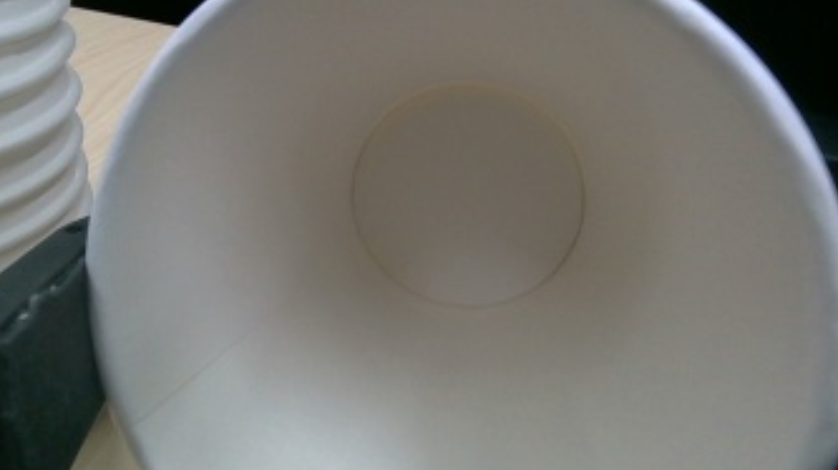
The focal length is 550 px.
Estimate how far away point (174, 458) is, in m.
0.08
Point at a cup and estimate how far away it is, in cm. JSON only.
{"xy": [466, 194], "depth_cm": 11.8}
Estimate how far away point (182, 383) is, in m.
0.08
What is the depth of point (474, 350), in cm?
10.9
